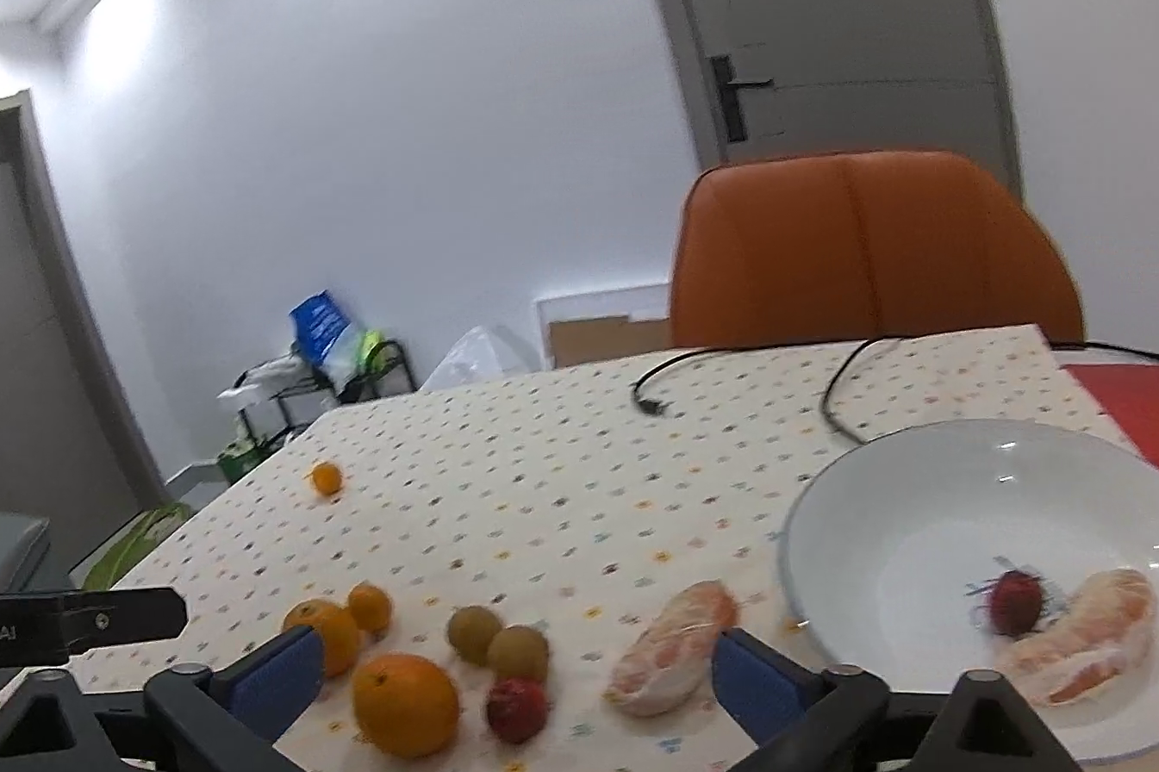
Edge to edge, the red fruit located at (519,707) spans 0.9 in.
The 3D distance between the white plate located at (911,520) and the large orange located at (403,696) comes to 8.8 in.
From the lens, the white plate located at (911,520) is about 9.7 in away.
